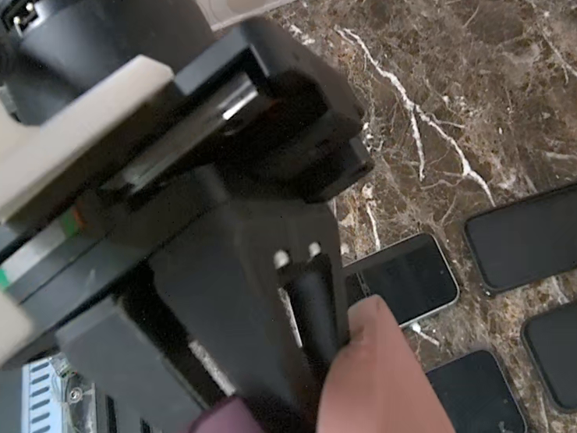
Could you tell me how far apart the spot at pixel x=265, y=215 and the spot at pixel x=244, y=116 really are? 0.9 in
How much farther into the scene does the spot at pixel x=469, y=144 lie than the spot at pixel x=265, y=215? My estimate is 15.6 in.
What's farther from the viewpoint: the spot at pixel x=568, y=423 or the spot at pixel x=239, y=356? It would be the spot at pixel x=568, y=423.
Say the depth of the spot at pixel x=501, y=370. Around 16.6 in.
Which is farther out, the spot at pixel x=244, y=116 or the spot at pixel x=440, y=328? The spot at pixel x=440, y=328 lies farther out.
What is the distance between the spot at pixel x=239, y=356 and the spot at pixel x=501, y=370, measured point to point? ~14.6 in
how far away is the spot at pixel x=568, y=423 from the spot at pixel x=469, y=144 roughly 10.0 in
